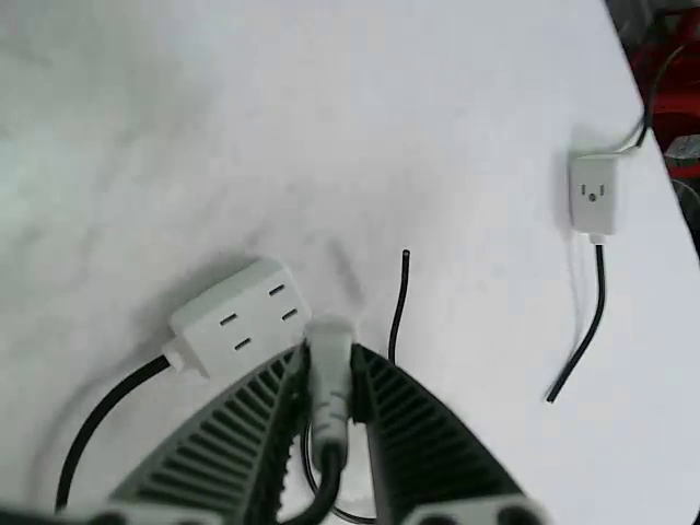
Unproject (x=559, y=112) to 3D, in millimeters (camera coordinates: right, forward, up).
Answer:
(139, 327, 98)

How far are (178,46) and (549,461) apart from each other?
35.7 cm

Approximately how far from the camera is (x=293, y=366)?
4.57 inches

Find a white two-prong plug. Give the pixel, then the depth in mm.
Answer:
[328, 339], 124 mm

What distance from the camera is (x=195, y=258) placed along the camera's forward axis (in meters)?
0.205

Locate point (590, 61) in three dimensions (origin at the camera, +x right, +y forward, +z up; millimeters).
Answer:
(165, 338, 136)

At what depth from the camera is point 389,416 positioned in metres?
0.103

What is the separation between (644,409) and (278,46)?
1.404 ft

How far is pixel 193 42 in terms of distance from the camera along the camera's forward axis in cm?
19.7

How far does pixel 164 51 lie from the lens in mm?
192

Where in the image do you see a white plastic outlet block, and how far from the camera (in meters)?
(235, 317), 0.215 meters

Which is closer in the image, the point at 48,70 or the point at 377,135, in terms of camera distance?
the point at 48,70

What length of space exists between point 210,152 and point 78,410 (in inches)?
4.43

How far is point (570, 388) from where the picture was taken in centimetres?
36.7

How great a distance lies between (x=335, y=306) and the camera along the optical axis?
24.7 centimetres

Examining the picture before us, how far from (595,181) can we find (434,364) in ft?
0.503

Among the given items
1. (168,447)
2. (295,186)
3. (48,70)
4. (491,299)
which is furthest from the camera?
(491,299)

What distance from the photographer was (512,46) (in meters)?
0.298
